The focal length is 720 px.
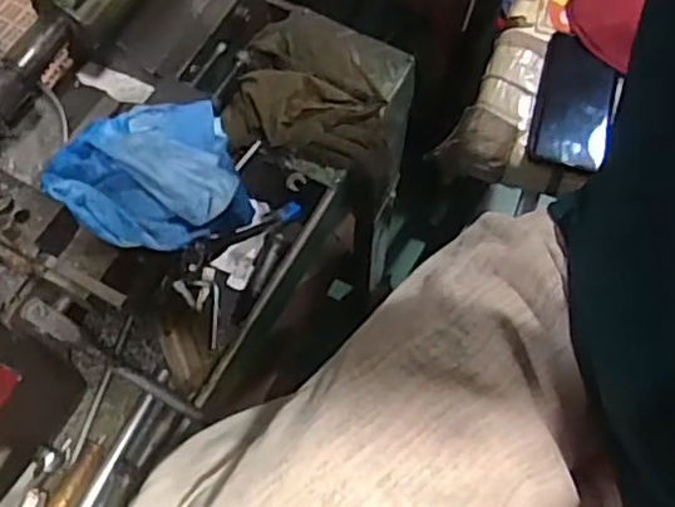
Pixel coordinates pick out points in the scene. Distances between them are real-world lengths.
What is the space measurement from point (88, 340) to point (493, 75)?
0.483m

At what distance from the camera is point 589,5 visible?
0.768 meters

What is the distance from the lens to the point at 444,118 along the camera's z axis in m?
1.294

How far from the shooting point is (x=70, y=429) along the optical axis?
0.613 m

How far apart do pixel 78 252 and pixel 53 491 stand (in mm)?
239

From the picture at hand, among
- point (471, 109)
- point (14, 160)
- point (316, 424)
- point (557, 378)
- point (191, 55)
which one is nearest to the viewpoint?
point (316, 424)

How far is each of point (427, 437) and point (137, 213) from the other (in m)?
0.222

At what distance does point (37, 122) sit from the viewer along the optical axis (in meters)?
0.531

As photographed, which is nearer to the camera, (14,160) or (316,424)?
(316,424)

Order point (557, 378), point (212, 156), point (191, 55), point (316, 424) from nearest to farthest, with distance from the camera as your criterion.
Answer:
point (316, 424) → point (557, 378) → point (212, 156) → point (191, 55)

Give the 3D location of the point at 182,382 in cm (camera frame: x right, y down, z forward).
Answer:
(-13.3, 11.0, 61.9)

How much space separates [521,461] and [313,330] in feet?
2.906

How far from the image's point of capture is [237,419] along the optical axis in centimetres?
48.4

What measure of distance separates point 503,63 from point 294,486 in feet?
1.783

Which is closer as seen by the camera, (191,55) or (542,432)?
(542,432)

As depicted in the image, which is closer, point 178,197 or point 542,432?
point 542,432

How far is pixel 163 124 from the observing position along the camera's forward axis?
471 mm

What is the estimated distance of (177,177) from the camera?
1.508 feet

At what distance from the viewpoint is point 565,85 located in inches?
29.00

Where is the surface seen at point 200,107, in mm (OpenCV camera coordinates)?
(-93, -99, 488)

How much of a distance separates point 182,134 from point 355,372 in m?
0.193

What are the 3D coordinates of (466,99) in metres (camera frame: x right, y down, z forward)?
(0.228, -0.273, 1.284)

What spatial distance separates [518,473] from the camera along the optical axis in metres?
0.398
